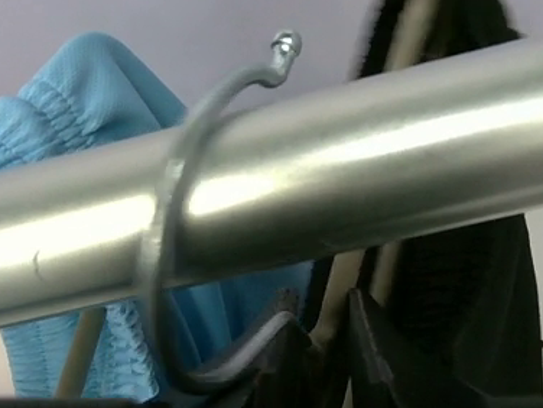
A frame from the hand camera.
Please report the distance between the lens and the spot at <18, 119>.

0.196 m or so.

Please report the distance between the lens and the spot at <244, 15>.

0.408 m or so.

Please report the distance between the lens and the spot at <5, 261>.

0.105 m or so.

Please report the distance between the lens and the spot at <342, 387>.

0.134 m or so.

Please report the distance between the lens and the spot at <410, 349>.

0.098 m or so.

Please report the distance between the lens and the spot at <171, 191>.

0.100 m or so.

